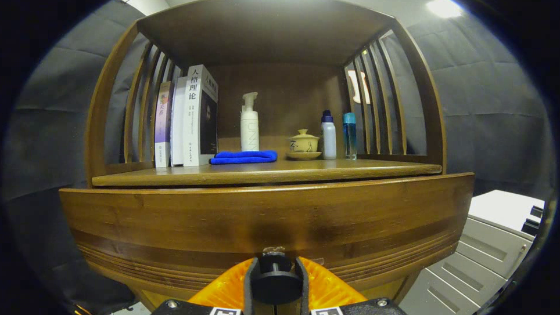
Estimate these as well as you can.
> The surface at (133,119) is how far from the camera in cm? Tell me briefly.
Roughly 29.5 centimetres.
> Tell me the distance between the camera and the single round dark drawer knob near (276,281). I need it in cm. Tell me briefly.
Depth: 10.4 centimetres.
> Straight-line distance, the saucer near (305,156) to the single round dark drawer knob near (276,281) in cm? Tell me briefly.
About 36.4 centimetres apart.
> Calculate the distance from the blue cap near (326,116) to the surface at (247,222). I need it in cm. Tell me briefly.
approx 39.6 centimetres
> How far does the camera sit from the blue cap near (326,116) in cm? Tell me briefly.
Roughly 46.3 centimetres from the viewpoint.
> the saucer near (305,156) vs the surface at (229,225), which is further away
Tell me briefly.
The farther one is the saucer near (305,156).
